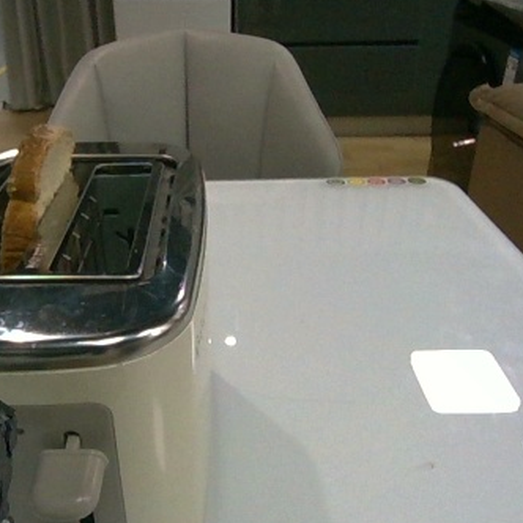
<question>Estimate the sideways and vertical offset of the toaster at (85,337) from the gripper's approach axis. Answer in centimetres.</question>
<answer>Shift 5.1 cm left and 7.4 cm down.</answer>
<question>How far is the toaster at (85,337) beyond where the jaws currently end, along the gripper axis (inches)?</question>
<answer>Close to 4.8 in.</answer>
